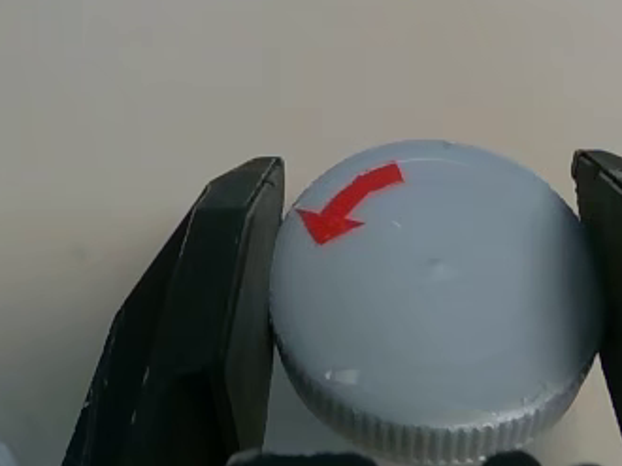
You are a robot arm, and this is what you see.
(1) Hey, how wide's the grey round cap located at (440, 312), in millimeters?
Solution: about 47 mm
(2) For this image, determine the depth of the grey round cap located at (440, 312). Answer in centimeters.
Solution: about 10.1 cm
